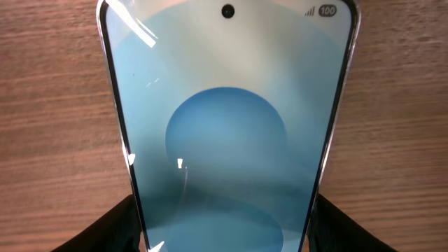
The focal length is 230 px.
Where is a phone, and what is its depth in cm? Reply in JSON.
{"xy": [227, 67], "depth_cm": 6.8}
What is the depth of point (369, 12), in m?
0.08
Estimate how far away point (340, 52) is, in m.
0.07
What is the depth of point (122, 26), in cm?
6.2
